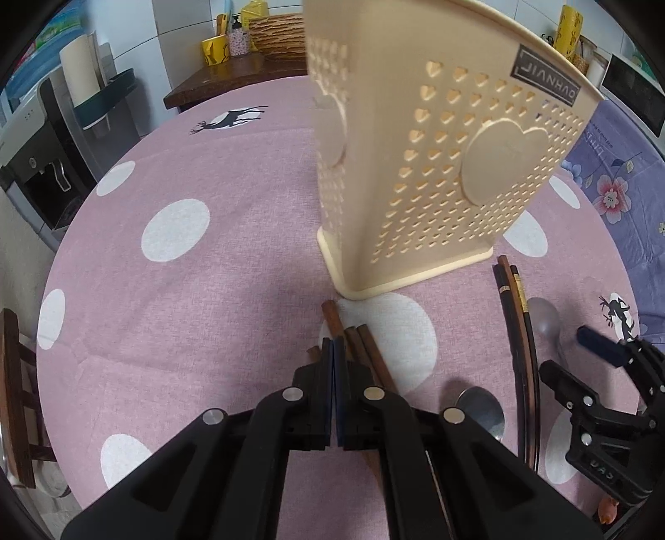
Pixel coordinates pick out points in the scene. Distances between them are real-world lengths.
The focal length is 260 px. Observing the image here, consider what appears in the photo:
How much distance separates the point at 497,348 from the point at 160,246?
0.860 ft

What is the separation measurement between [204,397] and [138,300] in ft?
0.30

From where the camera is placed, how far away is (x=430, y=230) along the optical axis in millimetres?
116

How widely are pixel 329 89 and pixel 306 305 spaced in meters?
0.12

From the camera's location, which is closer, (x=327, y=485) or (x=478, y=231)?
(x=327, y=485)

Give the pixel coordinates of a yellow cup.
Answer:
[216,50]

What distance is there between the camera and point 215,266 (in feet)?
0.54

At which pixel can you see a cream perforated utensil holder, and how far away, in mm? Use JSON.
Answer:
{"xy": [437, 165], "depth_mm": 74}

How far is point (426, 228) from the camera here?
0.12 metres

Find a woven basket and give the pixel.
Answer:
(278, 35)

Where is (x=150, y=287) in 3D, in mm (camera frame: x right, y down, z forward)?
(-136, 6, 155)

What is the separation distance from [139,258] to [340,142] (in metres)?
0.19

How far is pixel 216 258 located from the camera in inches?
6.59

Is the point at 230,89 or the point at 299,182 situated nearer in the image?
the point at 299,182

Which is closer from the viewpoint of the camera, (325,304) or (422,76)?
(422,76)

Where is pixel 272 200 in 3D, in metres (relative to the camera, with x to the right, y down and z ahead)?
(-0.049, -0.063, 0.195)

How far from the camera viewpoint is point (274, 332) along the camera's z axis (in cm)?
14.4

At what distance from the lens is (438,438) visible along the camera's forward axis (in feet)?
0.19

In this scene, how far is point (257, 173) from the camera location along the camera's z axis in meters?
0.21

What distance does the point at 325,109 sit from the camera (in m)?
0.07
